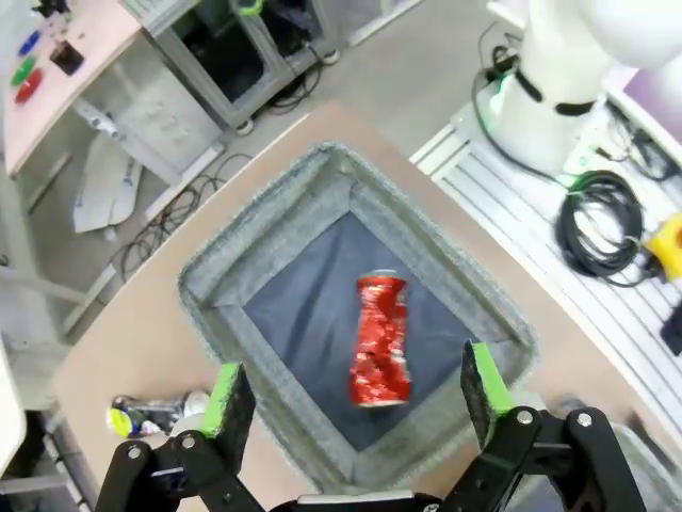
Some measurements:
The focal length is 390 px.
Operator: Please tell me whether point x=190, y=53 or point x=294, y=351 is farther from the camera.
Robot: Point x=190, y=53
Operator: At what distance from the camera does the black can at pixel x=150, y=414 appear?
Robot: 363 mm
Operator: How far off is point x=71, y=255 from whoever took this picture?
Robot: 1678 mm
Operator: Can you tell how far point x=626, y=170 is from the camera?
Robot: 486 mm
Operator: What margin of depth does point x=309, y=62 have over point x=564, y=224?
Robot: 999 mm
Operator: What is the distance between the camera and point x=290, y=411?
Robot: 364 mm
